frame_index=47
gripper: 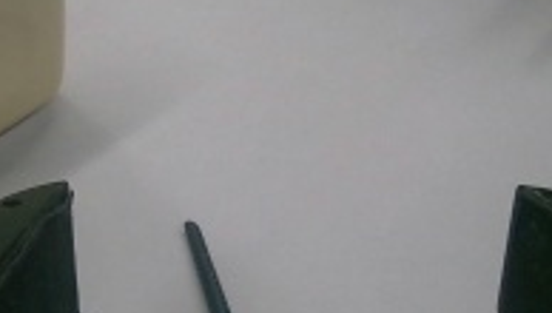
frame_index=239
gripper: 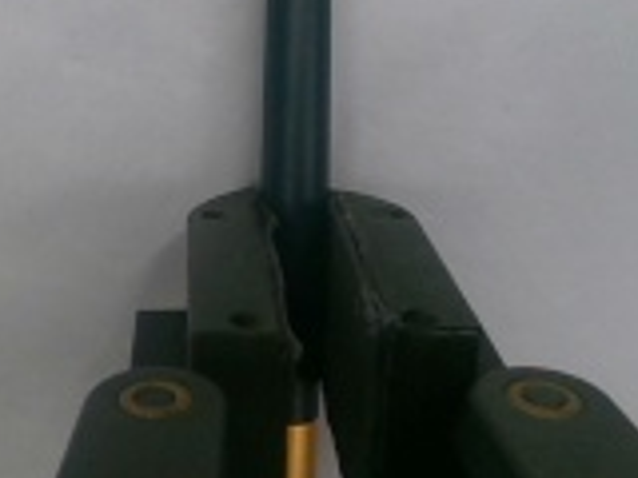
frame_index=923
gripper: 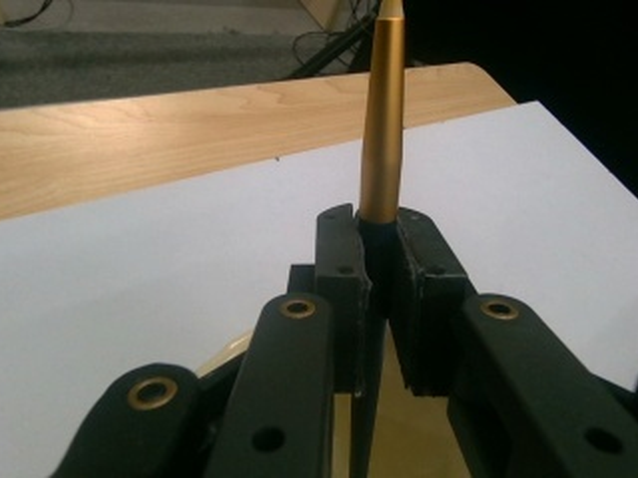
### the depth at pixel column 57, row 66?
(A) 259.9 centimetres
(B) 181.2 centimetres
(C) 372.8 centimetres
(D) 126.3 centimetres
(D) 126.3 centimetres

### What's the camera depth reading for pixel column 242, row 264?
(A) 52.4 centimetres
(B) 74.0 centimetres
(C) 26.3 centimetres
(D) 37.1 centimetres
(C) 26.3 centimetres

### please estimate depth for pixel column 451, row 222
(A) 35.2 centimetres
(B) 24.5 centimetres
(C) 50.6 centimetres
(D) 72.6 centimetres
(A) 35.2 centimetres

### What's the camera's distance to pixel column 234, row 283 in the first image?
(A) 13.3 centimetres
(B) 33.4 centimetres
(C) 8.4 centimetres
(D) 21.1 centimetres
(D) 21.1 centimetres

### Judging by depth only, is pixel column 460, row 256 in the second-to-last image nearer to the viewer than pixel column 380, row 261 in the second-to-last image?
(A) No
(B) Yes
(A) No

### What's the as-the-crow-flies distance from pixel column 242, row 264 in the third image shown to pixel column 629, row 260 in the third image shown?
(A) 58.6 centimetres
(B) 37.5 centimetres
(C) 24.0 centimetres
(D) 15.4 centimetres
(B) 37.5 centimetres

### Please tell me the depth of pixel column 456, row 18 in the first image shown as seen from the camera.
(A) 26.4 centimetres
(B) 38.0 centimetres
(B) 38.0 centimetres

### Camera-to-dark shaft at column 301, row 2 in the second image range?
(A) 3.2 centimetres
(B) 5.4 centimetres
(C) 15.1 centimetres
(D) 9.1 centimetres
(D) 9.1 centimetres

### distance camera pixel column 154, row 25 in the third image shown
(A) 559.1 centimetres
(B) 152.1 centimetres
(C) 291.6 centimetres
(B) 152.1 centimetres

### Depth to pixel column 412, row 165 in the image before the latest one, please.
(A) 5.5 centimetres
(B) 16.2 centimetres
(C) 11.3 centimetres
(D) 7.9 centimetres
(C) 11.3 centimetres

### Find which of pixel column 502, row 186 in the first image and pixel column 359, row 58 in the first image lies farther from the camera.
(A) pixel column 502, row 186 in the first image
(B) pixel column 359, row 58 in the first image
(B) pixel column 359, row 58 in the first image

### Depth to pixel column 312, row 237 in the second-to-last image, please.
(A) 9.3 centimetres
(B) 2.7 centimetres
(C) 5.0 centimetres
(A) 9.3 centimetres

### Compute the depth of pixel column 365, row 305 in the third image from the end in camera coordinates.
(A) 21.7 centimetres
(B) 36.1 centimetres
(A) 21.7 centimetres

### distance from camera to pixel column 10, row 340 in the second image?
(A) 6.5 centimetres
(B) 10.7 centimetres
(B) 10.7 centimetres

